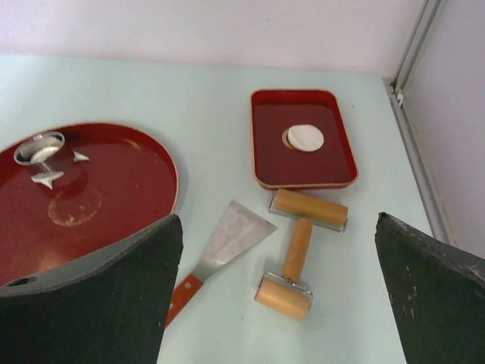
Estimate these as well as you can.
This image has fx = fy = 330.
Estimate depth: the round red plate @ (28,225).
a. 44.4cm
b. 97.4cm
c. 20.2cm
a.

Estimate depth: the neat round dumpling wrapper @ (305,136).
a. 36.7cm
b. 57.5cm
b.

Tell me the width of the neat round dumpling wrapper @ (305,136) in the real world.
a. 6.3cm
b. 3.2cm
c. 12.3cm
a.

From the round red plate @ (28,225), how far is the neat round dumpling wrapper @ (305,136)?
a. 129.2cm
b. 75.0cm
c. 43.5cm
c.

